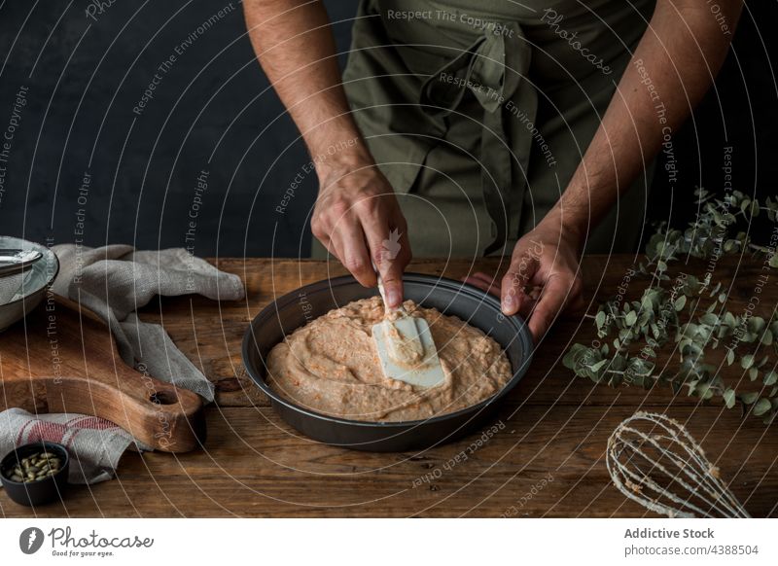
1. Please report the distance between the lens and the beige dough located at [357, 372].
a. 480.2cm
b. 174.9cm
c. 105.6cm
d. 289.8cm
c. 105.6cm
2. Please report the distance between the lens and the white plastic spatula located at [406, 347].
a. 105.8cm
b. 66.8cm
a. 105.8cm
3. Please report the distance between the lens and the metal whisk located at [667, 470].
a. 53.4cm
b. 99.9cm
b. 99.9cm
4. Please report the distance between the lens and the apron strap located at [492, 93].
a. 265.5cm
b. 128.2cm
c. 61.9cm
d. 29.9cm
b. 128.2cm
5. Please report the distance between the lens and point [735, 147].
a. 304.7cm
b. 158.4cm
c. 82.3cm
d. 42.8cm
b. 158.4cm
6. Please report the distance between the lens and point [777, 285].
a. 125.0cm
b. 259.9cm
a. 125.0cm
